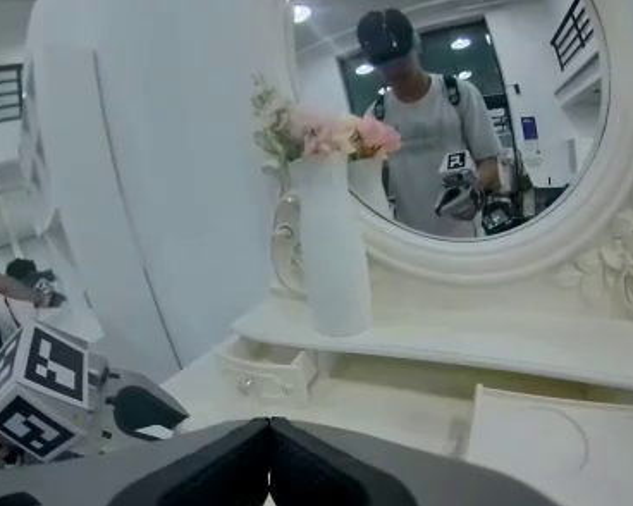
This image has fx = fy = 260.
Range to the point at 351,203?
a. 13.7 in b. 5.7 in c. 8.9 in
a.
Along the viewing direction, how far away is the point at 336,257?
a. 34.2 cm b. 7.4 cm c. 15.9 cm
a.
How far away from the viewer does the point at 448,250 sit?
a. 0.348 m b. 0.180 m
a.
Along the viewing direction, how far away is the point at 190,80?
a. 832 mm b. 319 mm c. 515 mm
c.
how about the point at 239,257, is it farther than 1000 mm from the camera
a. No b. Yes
a.
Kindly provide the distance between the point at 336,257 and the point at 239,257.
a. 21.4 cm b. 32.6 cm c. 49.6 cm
b.
